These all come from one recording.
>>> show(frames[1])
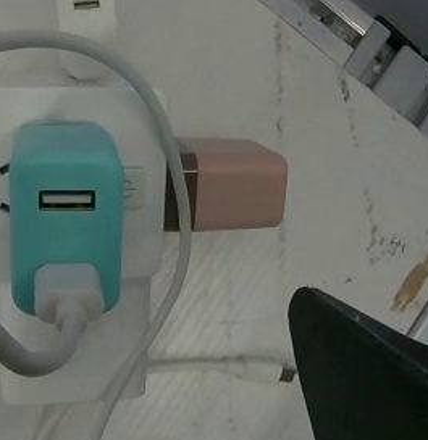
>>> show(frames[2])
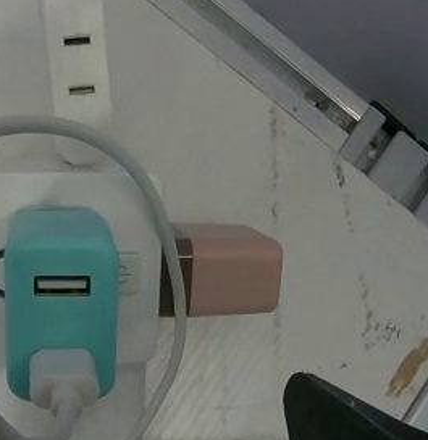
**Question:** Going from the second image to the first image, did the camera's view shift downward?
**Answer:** Yes.

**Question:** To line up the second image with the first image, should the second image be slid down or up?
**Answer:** Up.

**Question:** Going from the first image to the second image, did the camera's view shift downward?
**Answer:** No.

